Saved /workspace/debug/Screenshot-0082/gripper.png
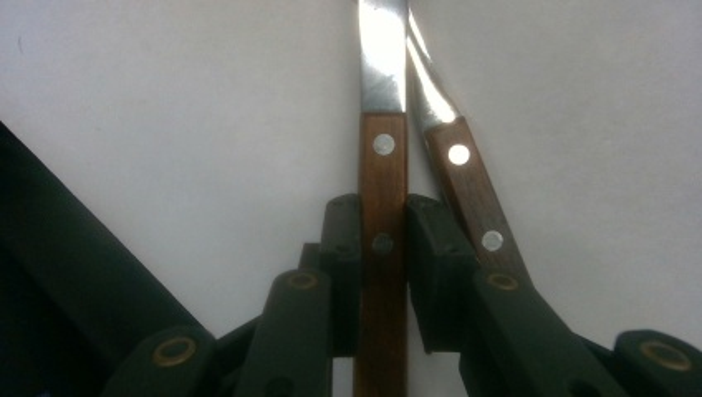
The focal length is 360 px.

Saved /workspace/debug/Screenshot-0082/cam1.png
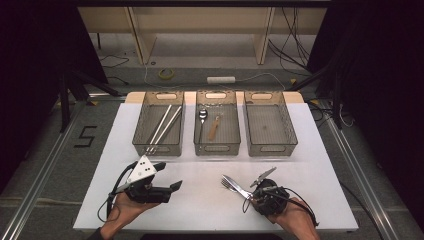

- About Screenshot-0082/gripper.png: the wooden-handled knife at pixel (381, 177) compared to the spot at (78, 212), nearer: The wooden-handled knife at pixel (381, 177).
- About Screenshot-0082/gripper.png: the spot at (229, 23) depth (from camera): 0.119 m.
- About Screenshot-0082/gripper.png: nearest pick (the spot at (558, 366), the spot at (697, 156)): The spot at (558, 366).
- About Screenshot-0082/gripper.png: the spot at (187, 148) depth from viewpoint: 0.120 m.
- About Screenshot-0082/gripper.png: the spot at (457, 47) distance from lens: 0.115 m.
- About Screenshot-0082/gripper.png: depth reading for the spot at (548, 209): 0.114 m.
